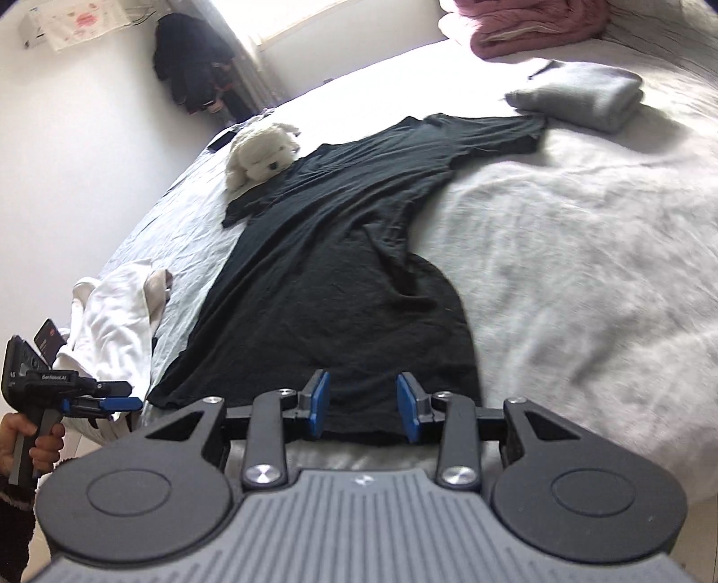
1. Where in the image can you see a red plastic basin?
red plastic basin not found
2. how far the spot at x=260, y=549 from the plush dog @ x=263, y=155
approximately 0.746 m
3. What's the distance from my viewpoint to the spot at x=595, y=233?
approximately 0.235 m
